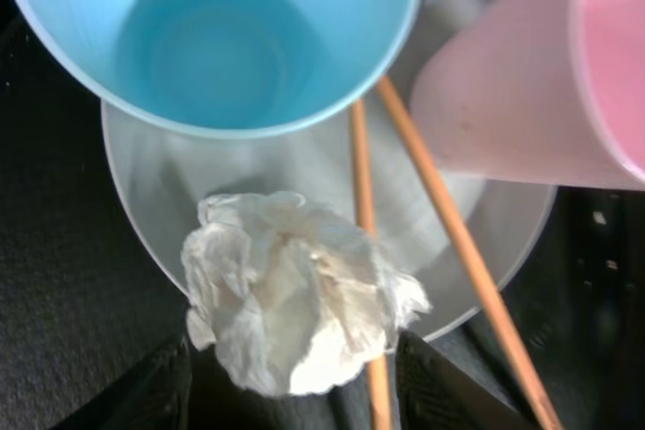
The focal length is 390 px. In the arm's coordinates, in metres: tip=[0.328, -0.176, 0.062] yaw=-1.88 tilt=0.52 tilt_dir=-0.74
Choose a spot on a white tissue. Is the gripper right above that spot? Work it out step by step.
White tissue: at (303, 300)
Going straight down, the gripper lands at: (287, 346)
Error right in the picture ≈ 0.005 m
Error up in the picture ≈ 0.012 m
Picture right, in the arm's axes = (cos(yaw), sin(yaw)) = (cos(-1.88), sin(-1.88)) = (-0.304, -0.953)
Picture up, in the arm's axes = (-sin(yaw), cos(yaw)) = (0.953, -0.304)
Move = error right · picture right + error up · picture up = 0.005 · (-0.304, -0.953) + 0.012 · (0.953, -0.304) = (0.010, -0.008) m
Target = tip + move = (0.328, -0.176) + (0.010, -0.008) = (0.338, -0.184) m
Distance to move = √(0.010² + (-0.008)²) = 0.013 m
Lined up (within 0.02 m)? 0.013 < 0.02, so yes
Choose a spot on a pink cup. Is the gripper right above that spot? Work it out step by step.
Pink cup: at (546, 93)
Going straight down, the gripper lands at: (287, 346)
Error right in the picture ≈ 0.058 m
Error up in the picture ≈ 0.064 m
Picture right, in the arm's axes = (cos(yaw), sin(yaw)) = (cos(-1.88), sin(-1.88)) = (-0.304, -0.953)
Picture up, in the arm's axes = (-sin(yaw), cos(yaw)) = (0.953, -0.304)
Move = error right · picture right + error up · picture up = 0.058 · (-0.304, -0.953) + 0.064 · (0.953, -0.304) = (0.043, -0.075) m
Target = tip + move = (0.328, -0.176) + (0.043, -0.075) = (0.371, -0.251) m
Distance to move = √(0.043² + (-0.075)²) = 0.086 m
Lined up (within 0.02 m)? 0.086 ≥ 0.02, so no
